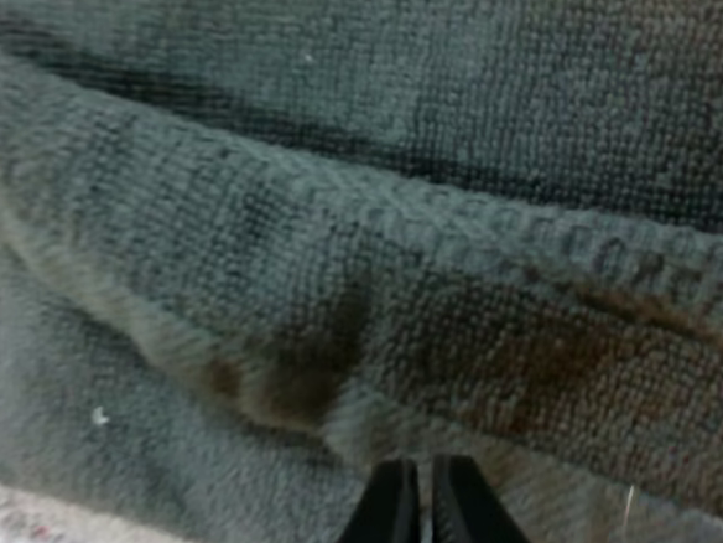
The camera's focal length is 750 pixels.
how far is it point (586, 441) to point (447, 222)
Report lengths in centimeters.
5 centimeters.

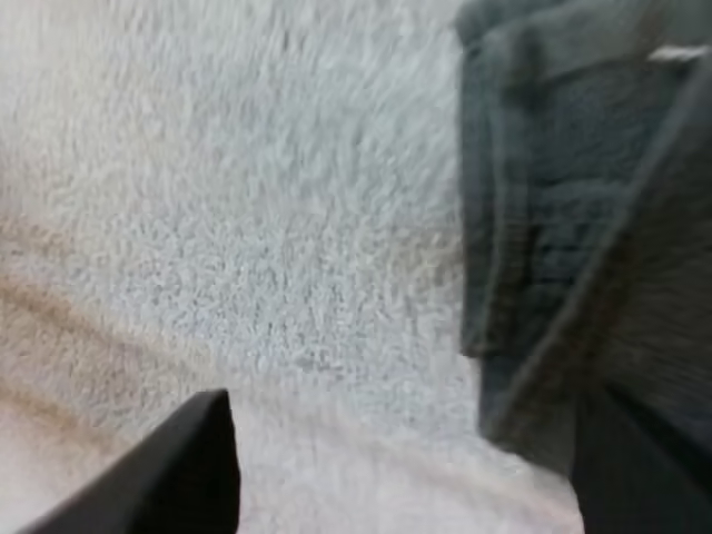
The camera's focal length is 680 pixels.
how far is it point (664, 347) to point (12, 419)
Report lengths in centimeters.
29 centimeters.

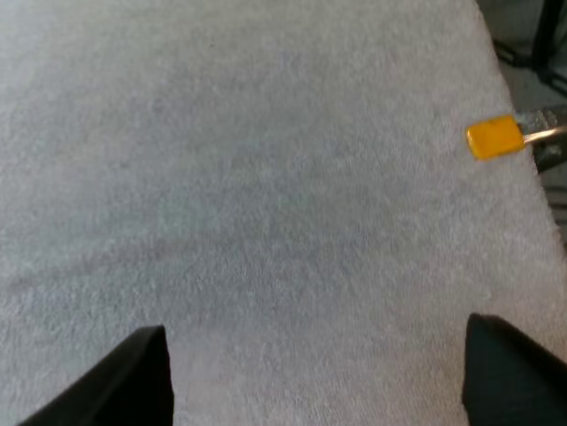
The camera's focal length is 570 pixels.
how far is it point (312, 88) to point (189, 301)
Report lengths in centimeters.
18 centimeters.

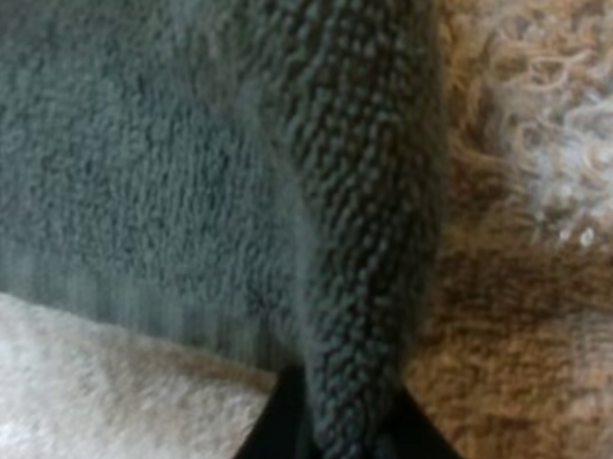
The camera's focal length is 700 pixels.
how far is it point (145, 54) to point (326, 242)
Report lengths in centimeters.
5 centimeters.

